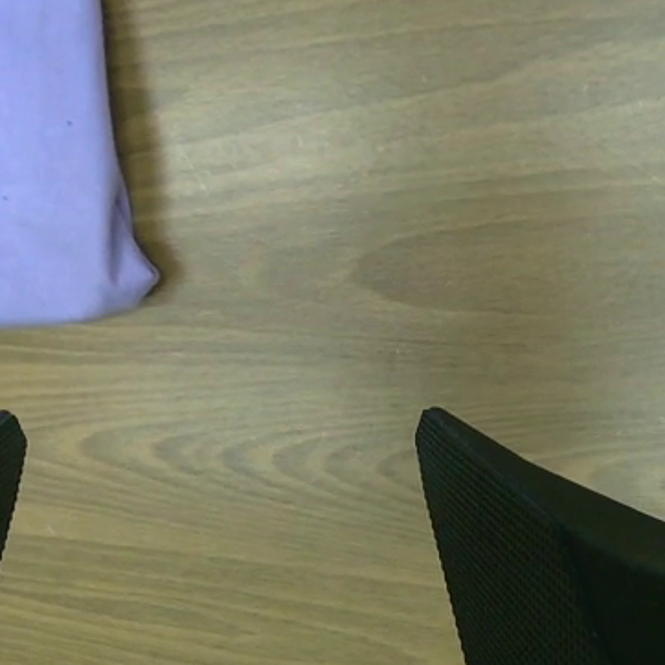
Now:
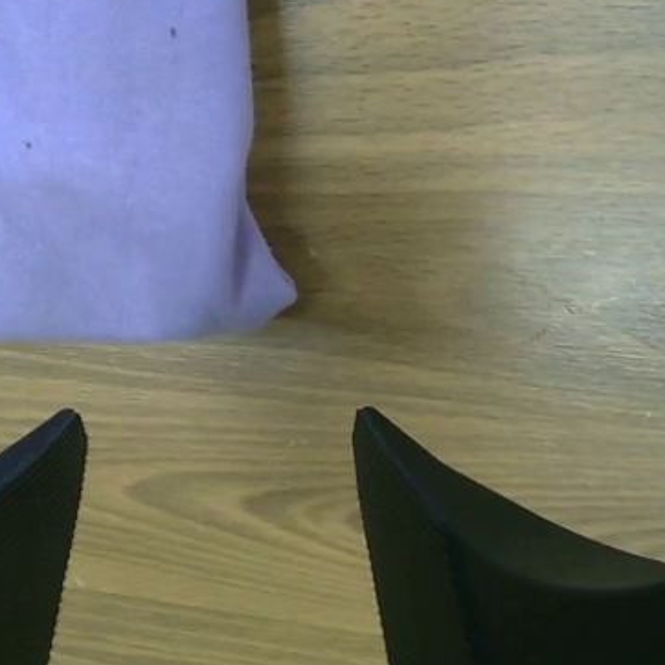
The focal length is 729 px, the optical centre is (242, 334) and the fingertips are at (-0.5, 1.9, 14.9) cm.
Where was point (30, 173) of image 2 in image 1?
[7, 216]
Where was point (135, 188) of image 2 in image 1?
[59, 217]
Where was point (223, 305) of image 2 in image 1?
[109, 288]
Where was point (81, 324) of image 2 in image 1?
[37, 311]
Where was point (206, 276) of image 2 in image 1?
[98, 269]
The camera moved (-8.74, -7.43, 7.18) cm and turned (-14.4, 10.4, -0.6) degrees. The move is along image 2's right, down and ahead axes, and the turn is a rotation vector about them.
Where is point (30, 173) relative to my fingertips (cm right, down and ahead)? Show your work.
Same point in image 1: (7, 216)
Lens distortion: small
With the camera's turn undone = (7, 216) rotated by (14.4, -10.4, 0.6) degrees = (-175, -8)
Disparity in x = -175 - 30 = -205 px
Pixels from centre = -175 - 242 = -417 px
Depth = (focal length * move right - pixels from centre * move ahead) / disparity = (729 * (-8.74) - (-417) * 7.18) / (-205) = (-6371.46 - (-2994.06)) / (-205) = -3377.4 / (-205) = 16.5 cm
Right of the camera = (x - centre x) * depth / focal length = (30 - 242) * 16.5 / 729 = -4.8 cm
Down from the camera = (y - centre y) * depth / focal length = (173 - 334) * 16.5 / 729 = -3.6 cm
Offset = (right, down, depth) - fingertips = (-4.8, -3.6, 16.5) - (-0.5, 1.9, 14.9) = (-4.3, -5.5, 1.6) cm
Would closing now pinch that exact spot? no
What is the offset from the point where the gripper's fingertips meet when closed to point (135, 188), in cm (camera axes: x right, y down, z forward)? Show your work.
Same point in image 1: (59, 217)
Lens distortion: small
With the camera's turn undone = (59, 217) rotated by (14.4, -10.4, 0.6) degrees = (-110, -3)
Disparity in x = -110 - 135 = -245 px
Pixels from centre = -110 - 242 = -352 px
Depth = (focal length * move right - pixels from centre * move ahead) / disparity = (729 * (-8.74) - (-352) * 7.18) / (-245) = (-6371.46 - (-2527.36)) / (-245) = -3844.1 / (-245) = 15.7 cm
Right of the camera = (x - centre x) * depth / focal length = (135 - 242) * 15.7 / 729 = -2.3 cm
Down from the camera = (y - centre y) * depth / focal length = (188 - 334) * 15.7 / 729 = -3.1 cm
Offset = (right, down, depth) - fingertips = (-2.3, -3.1, 15.7) - (-0.5, 1.9, 14.9) = (-1.8, -5.0, 0.8) cm
Would closing now pinch that exact spot? no
